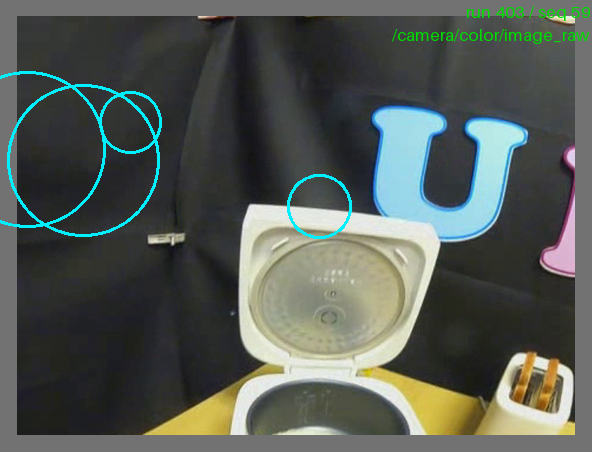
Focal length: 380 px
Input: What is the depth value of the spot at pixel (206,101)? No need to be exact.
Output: 0.96 m
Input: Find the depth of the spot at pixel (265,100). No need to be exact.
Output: 0.90 m
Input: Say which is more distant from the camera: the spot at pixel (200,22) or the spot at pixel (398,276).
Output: The spot at pixel (200,22)
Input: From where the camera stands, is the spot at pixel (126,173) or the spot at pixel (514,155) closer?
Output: The spot at pixel (514,155)
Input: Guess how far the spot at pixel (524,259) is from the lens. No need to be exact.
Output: 0.65 m
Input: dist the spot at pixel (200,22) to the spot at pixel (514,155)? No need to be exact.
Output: 0.91 m
